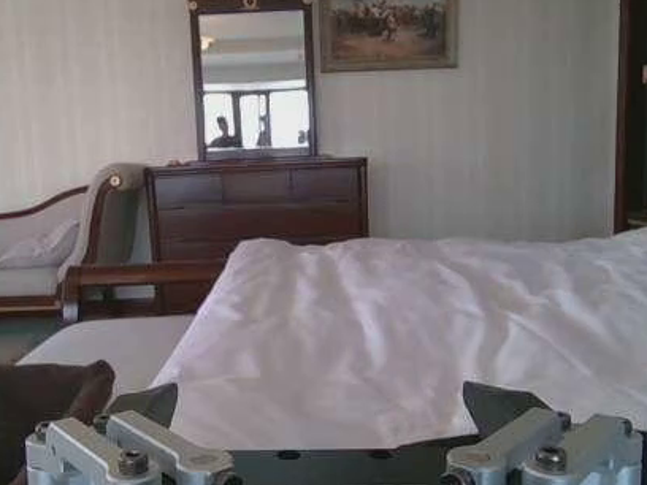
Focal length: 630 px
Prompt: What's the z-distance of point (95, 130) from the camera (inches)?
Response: 142.9 inches

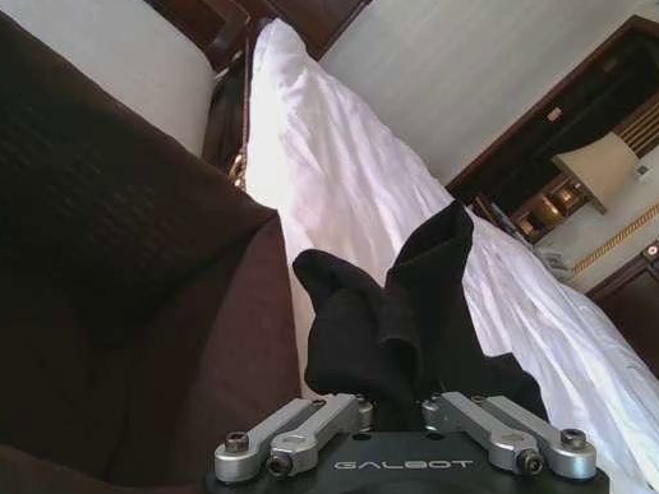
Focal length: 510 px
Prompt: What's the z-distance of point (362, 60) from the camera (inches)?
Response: 140.1 inches

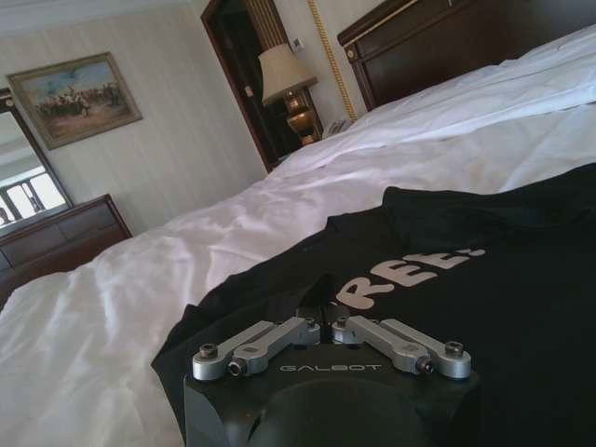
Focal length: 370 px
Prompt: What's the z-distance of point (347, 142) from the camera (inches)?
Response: 48.7 inches

